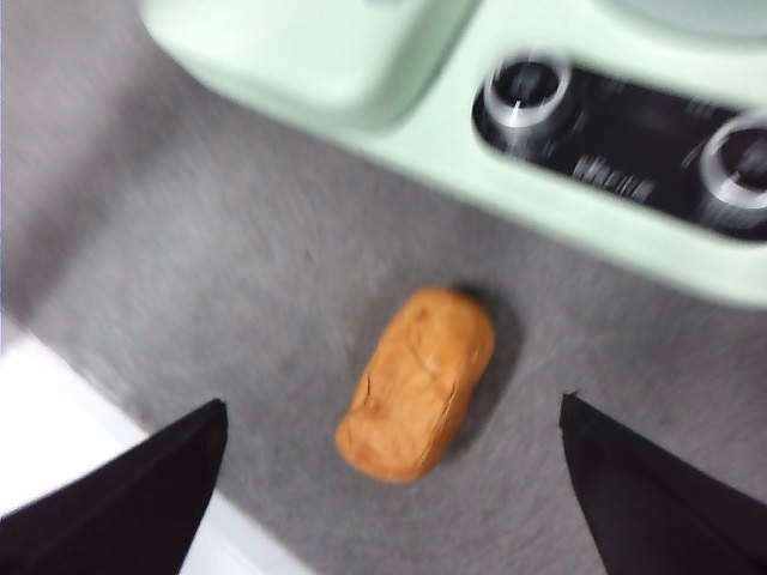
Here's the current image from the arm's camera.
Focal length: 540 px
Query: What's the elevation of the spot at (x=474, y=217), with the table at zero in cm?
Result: About 0.0 centimeters.
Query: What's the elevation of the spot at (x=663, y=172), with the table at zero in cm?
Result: About 5.7 centimeters.
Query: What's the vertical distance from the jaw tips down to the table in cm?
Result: About 15.1 centimeters.
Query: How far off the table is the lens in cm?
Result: About 27.0 centimeters.
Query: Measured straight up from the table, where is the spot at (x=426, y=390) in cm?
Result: About 4.8 centimeters.
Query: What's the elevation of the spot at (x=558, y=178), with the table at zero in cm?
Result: About 5.6 centimeters.
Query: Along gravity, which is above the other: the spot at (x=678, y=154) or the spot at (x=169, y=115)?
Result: The spot at (x=678, y=154).
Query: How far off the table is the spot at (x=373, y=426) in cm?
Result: About 4.8 centimeters.
